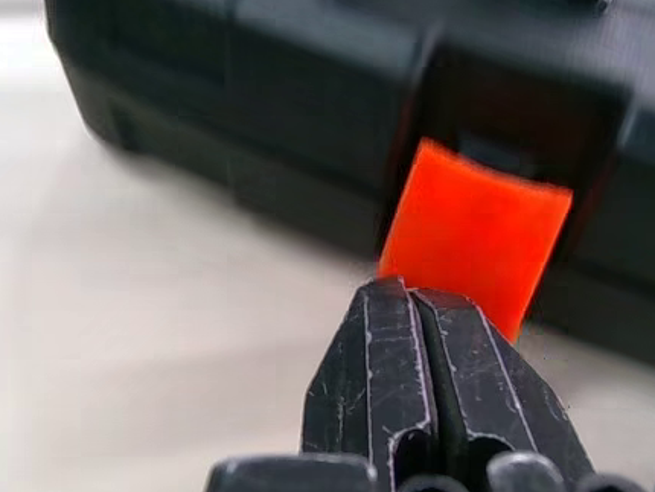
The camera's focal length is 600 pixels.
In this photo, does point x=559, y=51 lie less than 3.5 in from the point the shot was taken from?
Nope.

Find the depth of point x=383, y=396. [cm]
6.4

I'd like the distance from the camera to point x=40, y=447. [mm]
112

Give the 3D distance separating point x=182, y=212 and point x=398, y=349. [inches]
3.9

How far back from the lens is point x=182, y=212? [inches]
6.2

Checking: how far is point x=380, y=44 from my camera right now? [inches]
4.4

